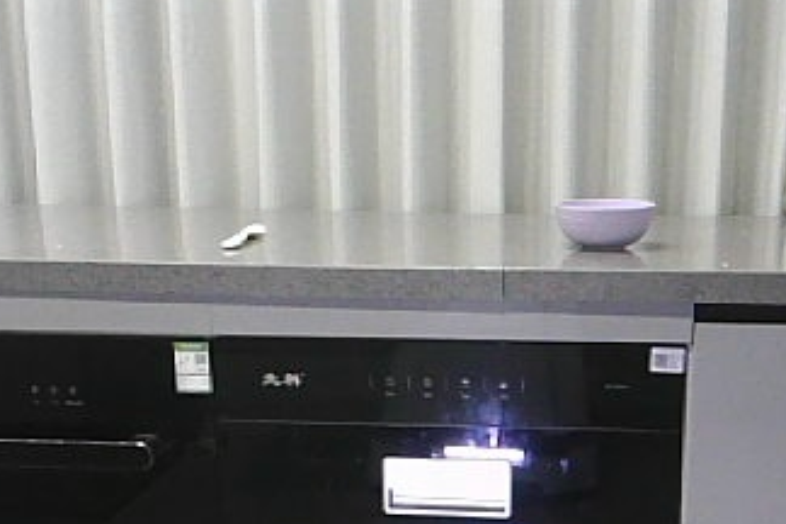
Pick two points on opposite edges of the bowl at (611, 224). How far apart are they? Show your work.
True size ≈ 11.0 cm
Endpoints: (561, 224), (648, 224)
Apparent size = 648 − 561 = 87 px
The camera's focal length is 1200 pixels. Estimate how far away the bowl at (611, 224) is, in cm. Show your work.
Distance = focal length × true size / apparent size = 1200 × 11.0 / 87 = 151.7 cm
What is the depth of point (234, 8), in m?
2.00
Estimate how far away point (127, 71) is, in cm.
202.7
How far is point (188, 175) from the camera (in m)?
2.05
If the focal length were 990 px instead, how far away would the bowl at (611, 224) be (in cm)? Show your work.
Distance = focal length × true size / apparent size = 990 × 11.0 / 87 = 125.2 cm
